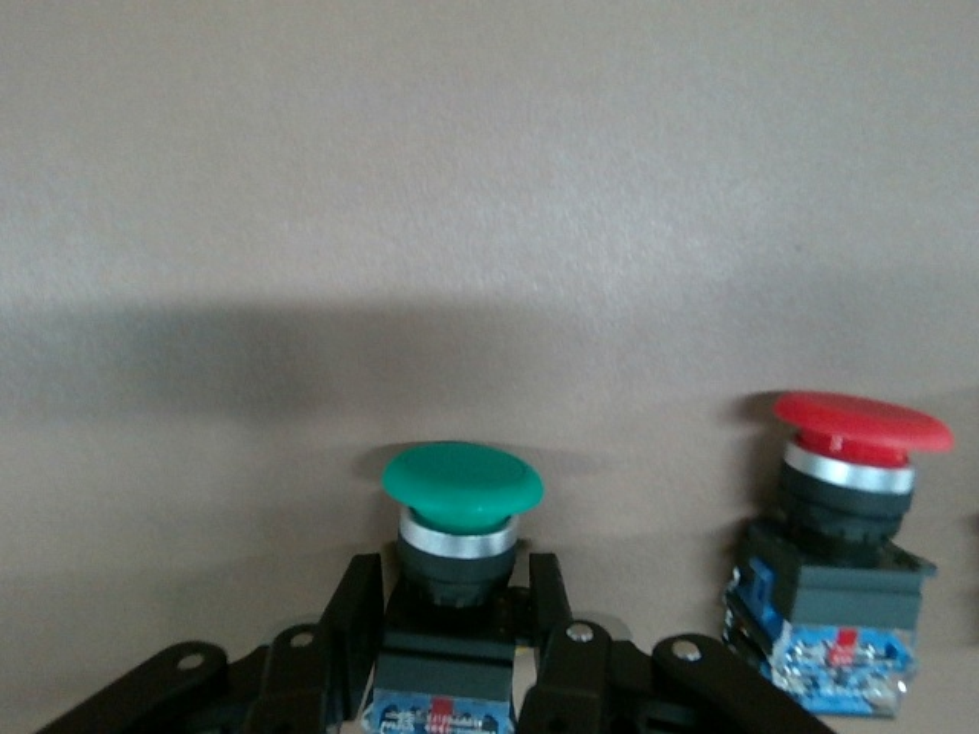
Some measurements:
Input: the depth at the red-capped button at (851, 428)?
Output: 13.6 cm
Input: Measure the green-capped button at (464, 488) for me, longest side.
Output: 3.8 cm
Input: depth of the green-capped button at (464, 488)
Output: 14.0 cm
